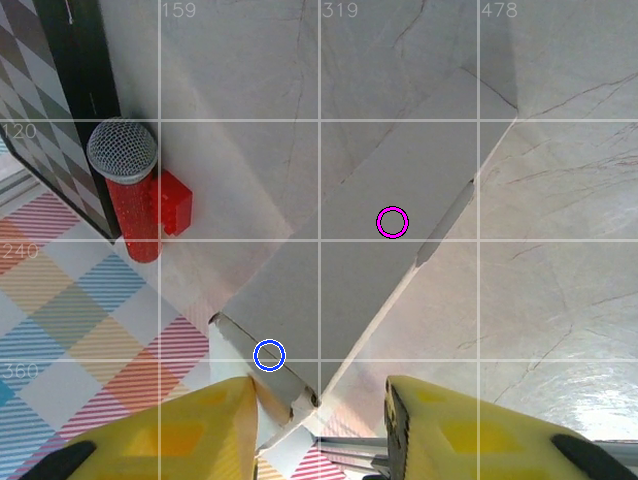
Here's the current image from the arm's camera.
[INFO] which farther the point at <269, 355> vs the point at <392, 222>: point at <392, 222>
